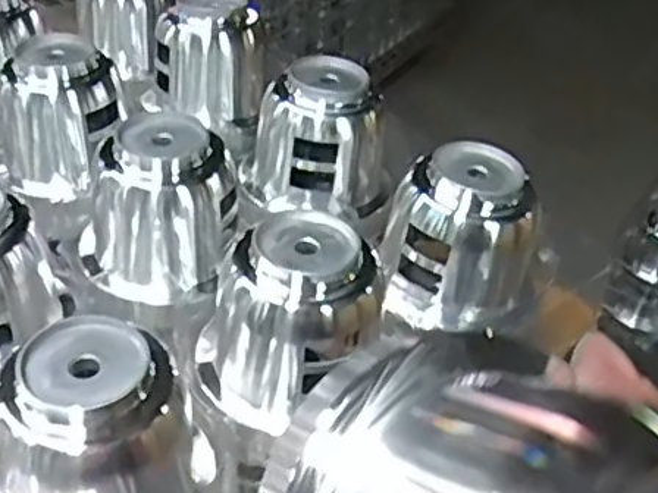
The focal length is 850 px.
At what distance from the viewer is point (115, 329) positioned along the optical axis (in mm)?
309

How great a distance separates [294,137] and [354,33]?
7.395 feet

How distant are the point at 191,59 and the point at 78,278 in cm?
18.2

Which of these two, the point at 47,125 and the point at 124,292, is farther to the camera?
the point at 47,125

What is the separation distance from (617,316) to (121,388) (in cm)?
101.5

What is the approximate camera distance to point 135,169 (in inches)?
15.91

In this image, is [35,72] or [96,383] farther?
[35,72]

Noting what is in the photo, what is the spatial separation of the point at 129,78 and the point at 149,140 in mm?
223

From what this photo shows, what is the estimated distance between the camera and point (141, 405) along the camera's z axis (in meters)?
0.31

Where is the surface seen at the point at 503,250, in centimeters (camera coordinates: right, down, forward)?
(8.5, 0.2, 42.1)

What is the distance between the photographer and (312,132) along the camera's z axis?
47.3cm

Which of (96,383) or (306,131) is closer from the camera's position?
(96,383)

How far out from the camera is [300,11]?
206.4 centimetres

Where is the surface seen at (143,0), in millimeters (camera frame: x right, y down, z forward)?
(-132, -175, 605)

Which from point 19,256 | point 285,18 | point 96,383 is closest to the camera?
point 96,383

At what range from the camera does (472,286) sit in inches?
16.61

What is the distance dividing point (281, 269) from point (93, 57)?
0.22 metres

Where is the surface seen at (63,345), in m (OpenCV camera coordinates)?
(-0.094, 0.035, 0.301)

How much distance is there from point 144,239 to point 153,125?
5.8 cm

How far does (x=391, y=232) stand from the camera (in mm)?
432

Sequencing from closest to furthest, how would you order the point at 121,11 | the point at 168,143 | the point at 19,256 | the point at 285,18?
the point at 19,256, the point at 168,143, the point at 121,11, the point at 285,18

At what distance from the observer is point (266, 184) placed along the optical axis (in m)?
0.49

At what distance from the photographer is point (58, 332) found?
1.003ft
